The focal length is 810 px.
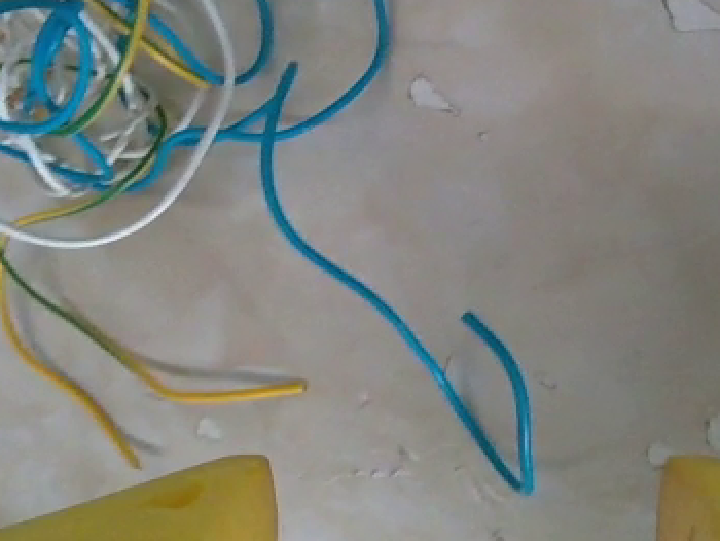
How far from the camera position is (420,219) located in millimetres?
155

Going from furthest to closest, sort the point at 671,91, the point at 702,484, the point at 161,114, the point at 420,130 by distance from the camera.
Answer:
the point at 161,114, the point at 420,130, the point at 671,91, the point at 702,484

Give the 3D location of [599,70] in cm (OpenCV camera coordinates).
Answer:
(4.4, -3.6, 14.1)

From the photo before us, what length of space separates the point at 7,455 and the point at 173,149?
8.0 cm

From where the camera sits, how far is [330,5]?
0.168 m

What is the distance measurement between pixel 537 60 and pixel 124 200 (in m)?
0.098

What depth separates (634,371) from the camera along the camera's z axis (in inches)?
5.32

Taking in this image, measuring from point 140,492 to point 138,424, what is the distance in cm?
9.9

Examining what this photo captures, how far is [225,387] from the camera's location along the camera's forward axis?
6.77 inches

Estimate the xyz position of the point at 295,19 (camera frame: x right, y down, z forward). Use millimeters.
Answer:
(-14, -53, 171)

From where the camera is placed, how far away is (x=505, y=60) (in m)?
0.149

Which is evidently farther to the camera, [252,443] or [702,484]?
[252,443]

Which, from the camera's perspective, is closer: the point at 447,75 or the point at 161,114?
the point at 447,75

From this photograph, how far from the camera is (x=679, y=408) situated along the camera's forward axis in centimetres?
13.1

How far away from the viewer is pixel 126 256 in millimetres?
186

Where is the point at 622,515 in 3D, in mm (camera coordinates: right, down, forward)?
(44, 41, 135)

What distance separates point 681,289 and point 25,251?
5.83 inches

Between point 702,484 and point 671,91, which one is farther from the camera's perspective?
point 671,91

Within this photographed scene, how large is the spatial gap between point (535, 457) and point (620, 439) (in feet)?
0.050

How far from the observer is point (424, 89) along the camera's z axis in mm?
157

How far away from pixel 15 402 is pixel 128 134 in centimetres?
6.6

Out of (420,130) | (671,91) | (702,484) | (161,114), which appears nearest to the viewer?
(702,484)

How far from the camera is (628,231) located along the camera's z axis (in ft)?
0.450
